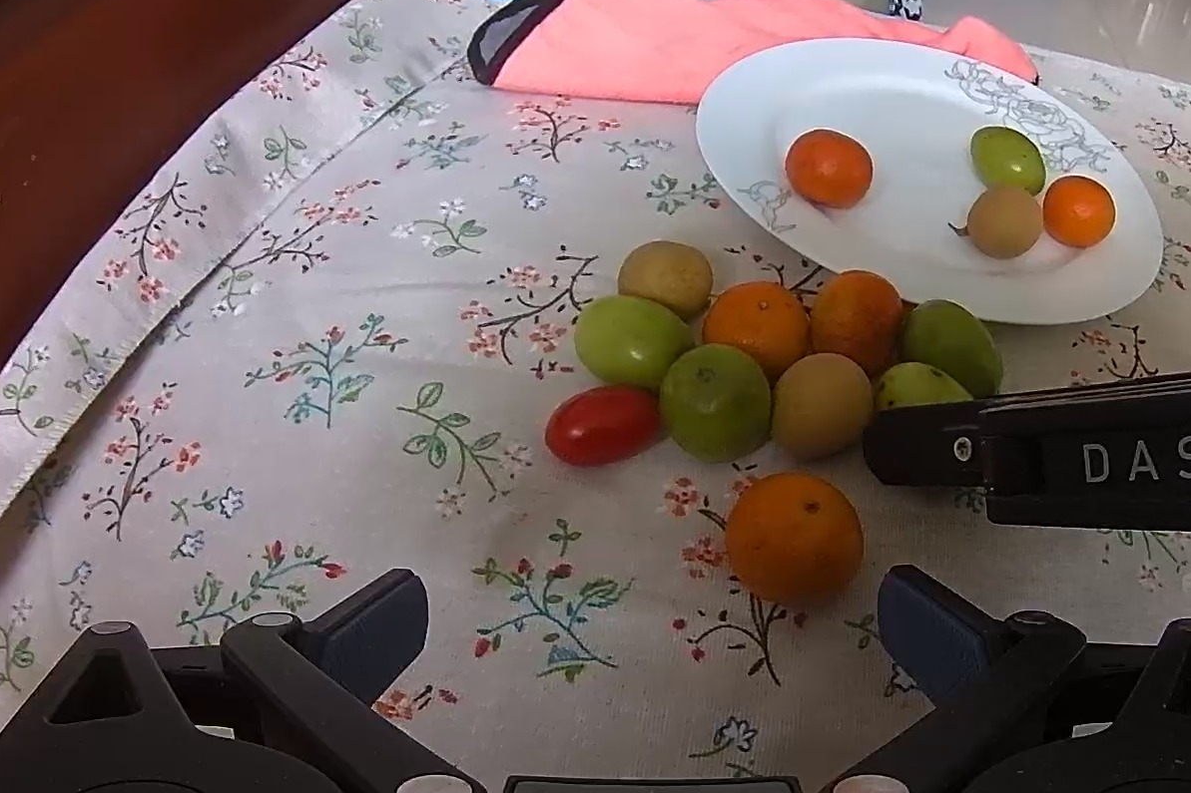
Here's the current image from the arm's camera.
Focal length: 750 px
> From this view, does the orange @ (795, 538) appear narrower than 20 millimetres? Answer yes or no.
No.
> Starting from the orange @ (795, 538), which way in the image do you go to reach the white plate @ (916, 106): up or down?
Up.
> Seen from the wrist camera, is moving the white plate @ (916, 106) toward the pink cloth @ (617, 38) a move to the right or to the left?
Left.
> The white plate @ (916, 106) stays put; to reach it, must the orange @ (795, 538) move farther from the camera or closer to it?
Farther.
